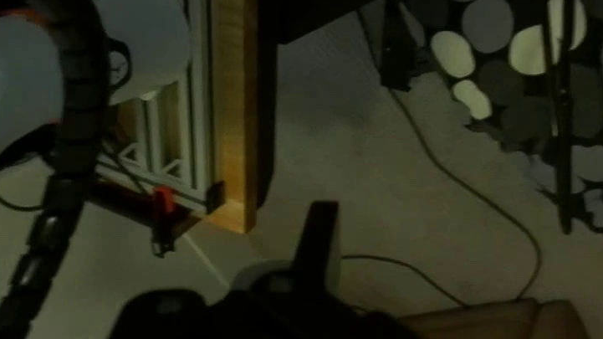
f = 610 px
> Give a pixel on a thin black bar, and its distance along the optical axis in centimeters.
(559, 107), 57 cm
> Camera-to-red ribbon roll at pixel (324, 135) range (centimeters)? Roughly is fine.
Red ribbon roll not found
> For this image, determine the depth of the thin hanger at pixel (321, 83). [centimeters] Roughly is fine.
Thin hanger not visible
